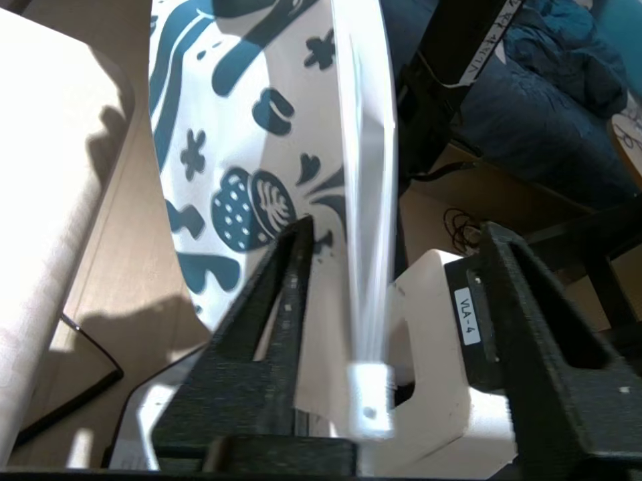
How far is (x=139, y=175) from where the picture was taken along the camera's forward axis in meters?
1.227

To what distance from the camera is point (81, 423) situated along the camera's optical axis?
0.846 metres

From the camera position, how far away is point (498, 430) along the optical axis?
0.248 m

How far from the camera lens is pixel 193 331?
41.47 inches

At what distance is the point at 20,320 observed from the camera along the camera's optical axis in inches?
8.51

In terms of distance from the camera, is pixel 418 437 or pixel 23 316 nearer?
pixel 23 316

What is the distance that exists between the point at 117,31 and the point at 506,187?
1528mm

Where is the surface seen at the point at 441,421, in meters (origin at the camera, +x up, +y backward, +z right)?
(-0.112, -0.261, 0.075)

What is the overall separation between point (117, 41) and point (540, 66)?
150.4 cm

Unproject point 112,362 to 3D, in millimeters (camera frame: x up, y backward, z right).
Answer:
(-251, -929, -427)

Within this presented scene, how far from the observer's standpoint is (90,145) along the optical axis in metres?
0.290

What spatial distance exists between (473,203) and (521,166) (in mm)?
341

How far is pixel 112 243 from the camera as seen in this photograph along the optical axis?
3.539 ft

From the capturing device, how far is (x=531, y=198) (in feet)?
5.811

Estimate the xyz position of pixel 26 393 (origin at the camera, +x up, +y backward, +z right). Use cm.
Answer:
(-7.2, -21.5, -13.7)

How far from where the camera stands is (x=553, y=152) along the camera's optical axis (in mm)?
1479

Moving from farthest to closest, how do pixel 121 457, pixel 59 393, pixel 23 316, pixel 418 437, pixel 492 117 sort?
pixel 492 117
pixel 59 393
pixel 121 457
pixel 418 437
pixel 23 316

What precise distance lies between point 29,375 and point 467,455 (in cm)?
24.4

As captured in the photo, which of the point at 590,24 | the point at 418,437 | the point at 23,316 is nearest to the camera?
the point at 23,316

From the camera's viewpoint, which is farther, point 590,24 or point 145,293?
point 590,24

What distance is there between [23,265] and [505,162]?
1.538 metres

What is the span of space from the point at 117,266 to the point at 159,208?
8.34 inches
